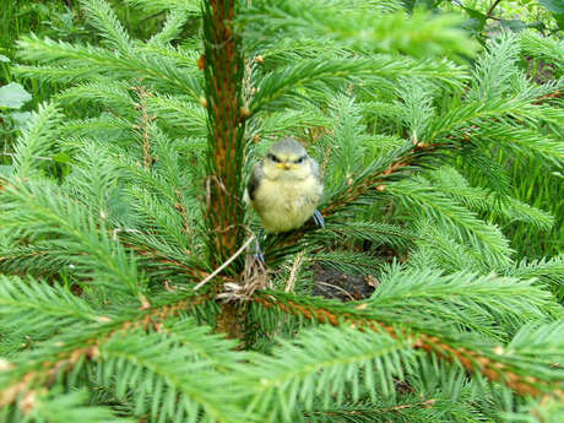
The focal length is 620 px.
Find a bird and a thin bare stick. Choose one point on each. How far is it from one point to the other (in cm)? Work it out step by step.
Bird: at (286, 188), depth ≈ 45.8 cm
Thin bare stick: at (224, 264), depth ≈ 35.9 cm
Offset across the image ≈ 6.0 cm
Depth offset = 45.8 - 35.9 = 9.9 cm
Total distance = sqrt(offset across the image^2 + depth offset^2) = sqrt(6.0^2 + 9.9^2) = 11.6 cm
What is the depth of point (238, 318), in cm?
39.7
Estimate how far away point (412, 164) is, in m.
0.42
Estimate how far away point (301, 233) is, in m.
0.45
